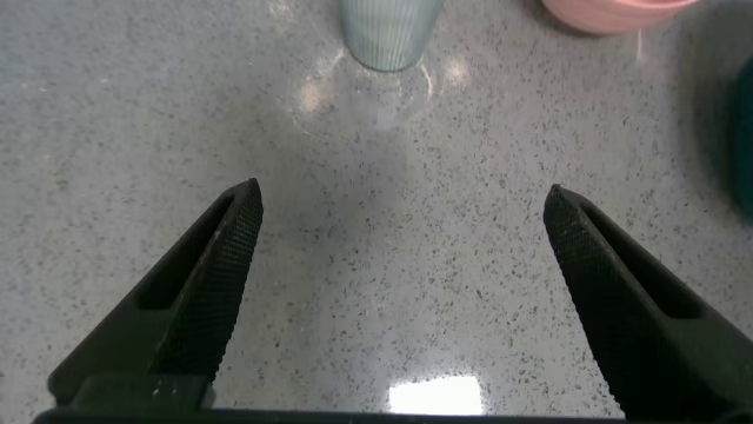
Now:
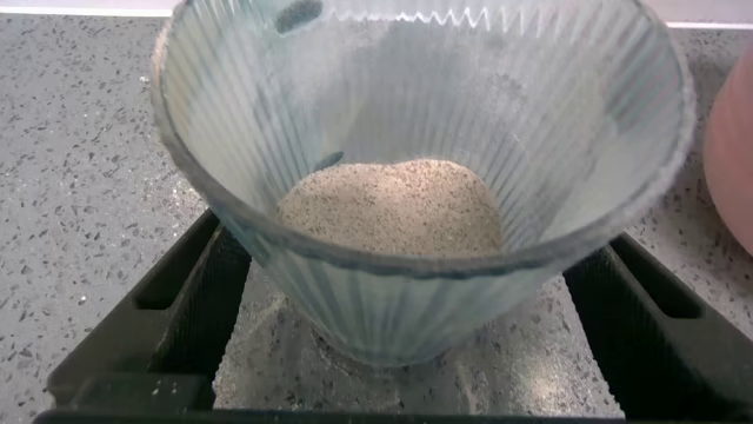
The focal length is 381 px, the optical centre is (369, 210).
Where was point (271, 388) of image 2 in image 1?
[346, 85]
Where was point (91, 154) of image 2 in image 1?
out of view
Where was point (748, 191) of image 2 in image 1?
out of view
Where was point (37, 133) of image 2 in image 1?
out of view
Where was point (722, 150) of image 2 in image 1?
out of view
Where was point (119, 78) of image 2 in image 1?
out of view
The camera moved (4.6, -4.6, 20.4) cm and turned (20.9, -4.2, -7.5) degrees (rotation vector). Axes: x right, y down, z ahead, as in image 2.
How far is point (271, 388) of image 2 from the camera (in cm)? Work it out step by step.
Same point in image 1: (346, 85)
Lens distortion: small
With the camera's turn undone = (346, 85) rotated by (-20.9, 4.2, 7.5) degrees = (381, 228)
Shift in y = 228 - 388 = -160 px
Pixels from centre = 228 - 210 = 18 px
Depth = (focal length * move down - pixels from centre * move ahead) / shift = (381 * (-4.6) - 18 * 20.4) / (-160) = (-1752.6 - 367.2) / (-160) = -2119.8 / (-160) = 13.2 cm
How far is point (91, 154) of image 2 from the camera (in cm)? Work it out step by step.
Same point in image 1: out of view, so can't triangulate
Depth by eye ~ 18.7 cm
